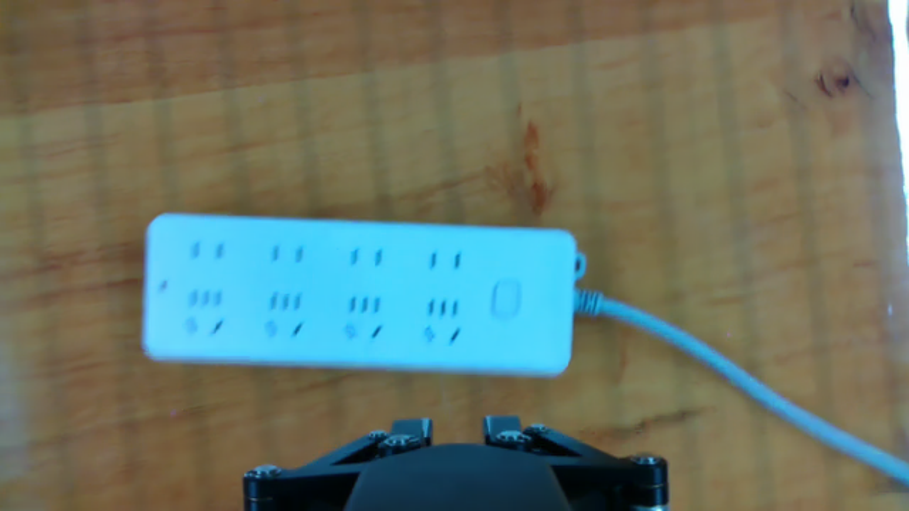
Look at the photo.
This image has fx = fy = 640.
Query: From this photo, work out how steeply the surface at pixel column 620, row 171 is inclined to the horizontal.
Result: 0 deg
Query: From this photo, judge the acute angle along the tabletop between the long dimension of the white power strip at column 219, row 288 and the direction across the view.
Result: 2 deg
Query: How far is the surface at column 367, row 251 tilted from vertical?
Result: 89 deg
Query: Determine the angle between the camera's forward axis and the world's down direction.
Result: 1 deg
